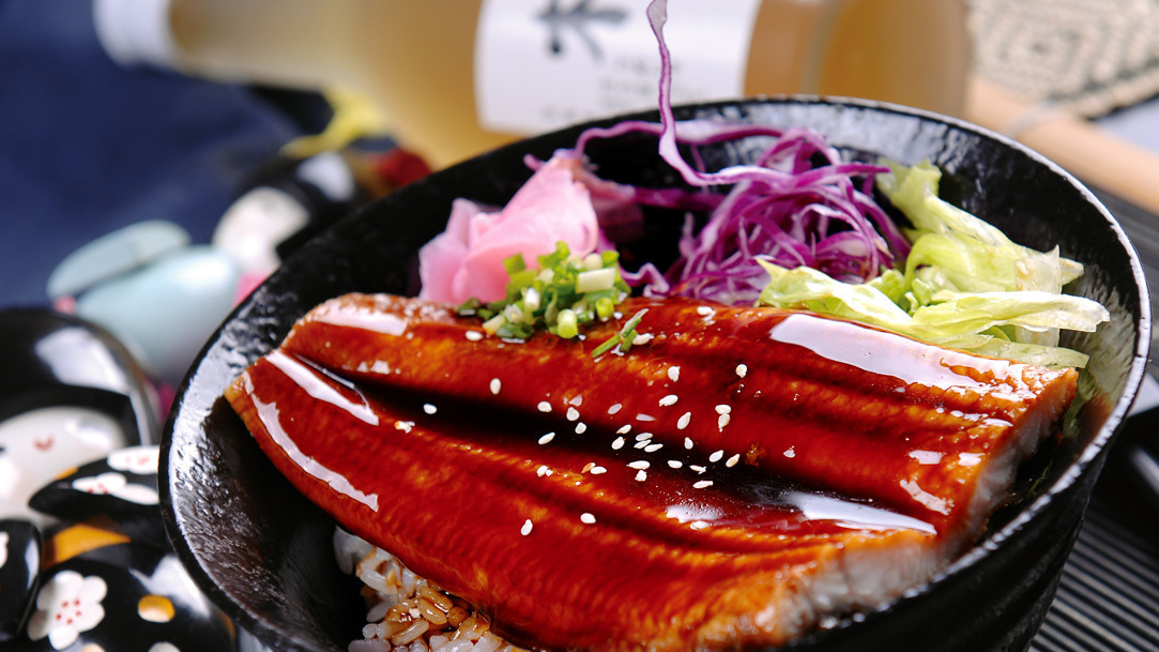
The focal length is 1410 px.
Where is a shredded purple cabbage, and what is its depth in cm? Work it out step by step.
Pixel: (750, 203)
Edge pixels: (576, 142), (904, 255)
Span in pixels = sqrt((904 - 576)**2 + (255 - 142)**2) = 347 px
Actual span ~ 7.1 cm
Depth = focal length * actual span / span in pixels = 1410 * 7.1 / 347 = 28.9 cm
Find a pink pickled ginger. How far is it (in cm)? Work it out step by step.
Pixel: (508, 234)
Edge pixels: (420, 291), (588, 190)
Span in pixels = sqrt((588 - 420)**2 + (291 - 190)**2) = 196 px
Actual span ~ 4.0 cm
Depth = focal length * actual span / span in pixels = 1410 * 4.0 / 196 = 28.8 cm
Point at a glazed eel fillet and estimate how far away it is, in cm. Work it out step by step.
Pixel: (651, 461)
Edge pixels: (259, 442), (1010, 481)
Span in pixels = sqrt((1010 - 259)**2 + (481 - 442)**2) = 752 px
Actual span ~ 12.0 cm
Depth = focal length * actual span / span in pixels = 1410 * 12.0 / 752 = 22.5 cm
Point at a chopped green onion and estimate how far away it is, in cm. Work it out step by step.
Pixel: (554, 293)
Edge pixels: (461, 312), (622, 277)
Span in pixels = sqrt((622 - 461)**2 + (312 - 277)**2) = 165 px
Actual span ~ 3.0 cm
Depth = focal length * actual span / span in pixels = 1410 * 3.0 / 165 = 25.6 cm
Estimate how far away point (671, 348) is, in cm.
24.0
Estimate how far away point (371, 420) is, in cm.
25.2
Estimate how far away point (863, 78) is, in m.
0.364
